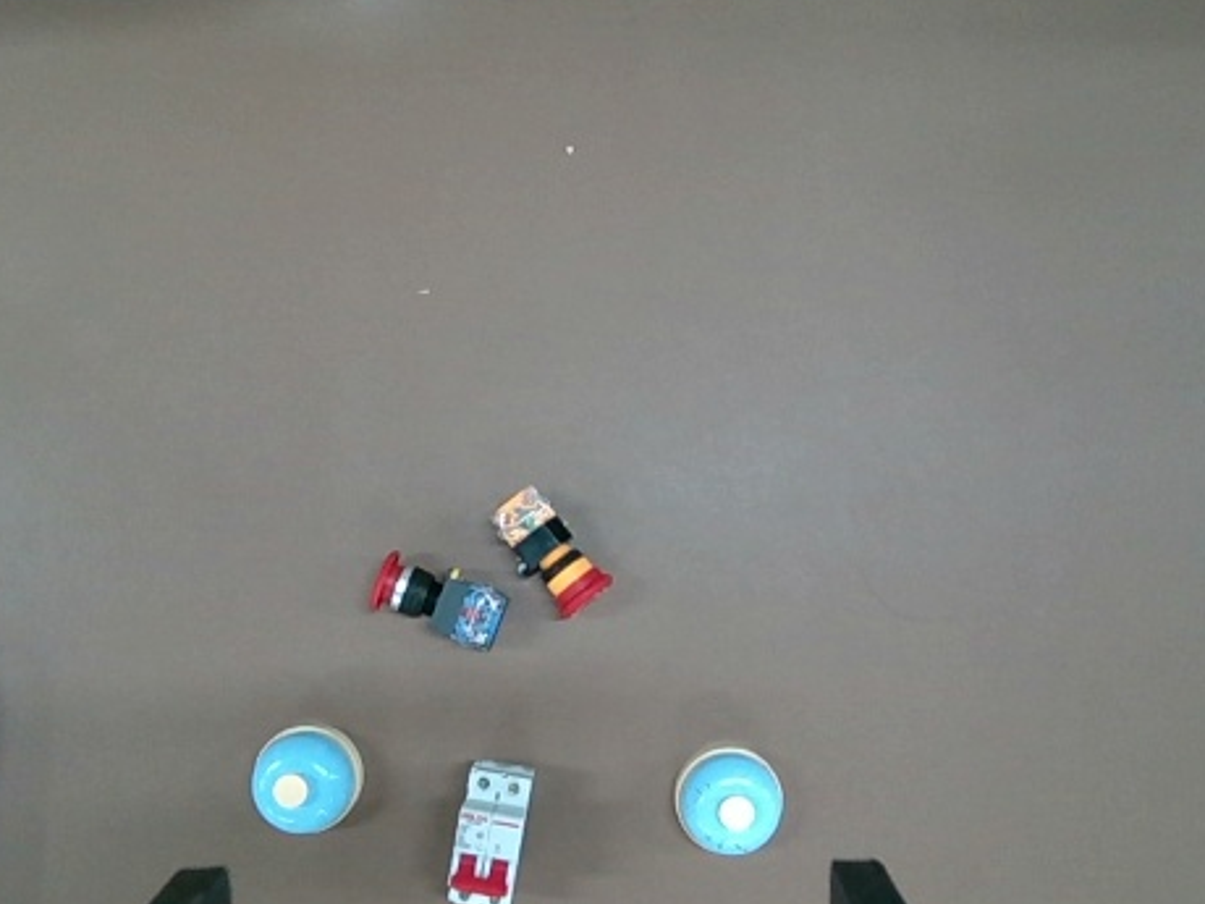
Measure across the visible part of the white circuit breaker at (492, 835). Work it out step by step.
Physical size ≈ 3.7 cm
Edge pixels: (456, 829), (523, 841)
Size in the image = sqrt((523 - 456)^2 + (841 - 829)^2) = 68 px
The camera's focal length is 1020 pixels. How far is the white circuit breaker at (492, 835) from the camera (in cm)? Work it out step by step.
Depth = focal length * physical size / size in the image = 1020 * 3.7 / 68 = 55.5 cm
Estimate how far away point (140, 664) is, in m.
0.621
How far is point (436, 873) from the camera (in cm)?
61.7
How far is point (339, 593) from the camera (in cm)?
62.4
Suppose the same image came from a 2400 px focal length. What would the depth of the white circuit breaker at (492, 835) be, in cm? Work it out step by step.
Depth = focal length * physical size / size in the image = 2400 * 3.7 / 68 = 130.6 cm
